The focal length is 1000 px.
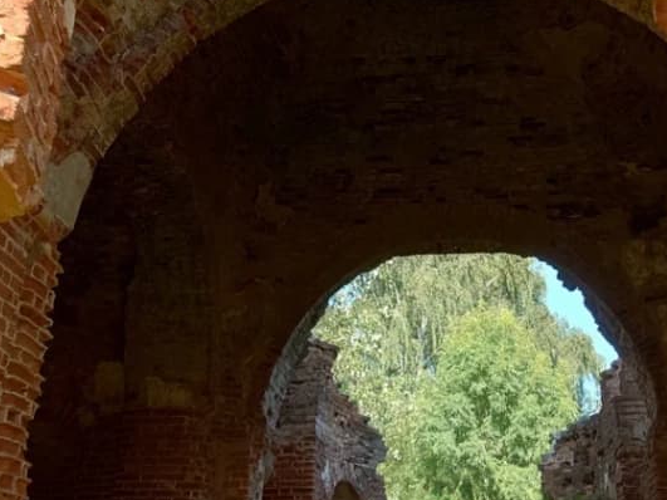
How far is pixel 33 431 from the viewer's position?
34.3 ft

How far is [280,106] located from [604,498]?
6916mm

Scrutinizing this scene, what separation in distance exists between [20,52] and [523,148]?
333 inches

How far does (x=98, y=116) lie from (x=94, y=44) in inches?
17.2

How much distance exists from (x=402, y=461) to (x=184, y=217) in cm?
1191

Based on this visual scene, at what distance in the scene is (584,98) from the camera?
10.5 metres

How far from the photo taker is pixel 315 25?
416 inches

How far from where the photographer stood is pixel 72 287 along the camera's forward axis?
10.3 meters

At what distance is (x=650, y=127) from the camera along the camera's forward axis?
1022 centimetres

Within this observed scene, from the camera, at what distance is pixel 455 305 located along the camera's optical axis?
82.1 ft

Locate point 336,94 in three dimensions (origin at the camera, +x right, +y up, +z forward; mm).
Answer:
(29, 1736, 11049)

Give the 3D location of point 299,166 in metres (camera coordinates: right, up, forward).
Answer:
(-0.37, 0.93, 11.07)

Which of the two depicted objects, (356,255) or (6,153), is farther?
(356,255)

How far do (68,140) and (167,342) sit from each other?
4507 millimetres

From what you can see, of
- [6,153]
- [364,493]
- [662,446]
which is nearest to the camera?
[6,153]

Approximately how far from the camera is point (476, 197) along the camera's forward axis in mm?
10711

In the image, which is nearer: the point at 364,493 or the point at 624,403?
the point at 624,403

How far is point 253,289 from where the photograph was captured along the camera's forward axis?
420 inches

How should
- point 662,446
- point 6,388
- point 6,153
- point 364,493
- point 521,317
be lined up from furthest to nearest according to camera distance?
point 521,317 > point 364,493 > point 662,446 > point 6,388 > point 6,153

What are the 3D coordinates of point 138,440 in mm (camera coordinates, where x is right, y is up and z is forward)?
(-1802, -1754, 9753)

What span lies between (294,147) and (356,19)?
5.20 ft

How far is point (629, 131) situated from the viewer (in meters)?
10.3

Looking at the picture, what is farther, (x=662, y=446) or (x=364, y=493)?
(x=364, y=493)
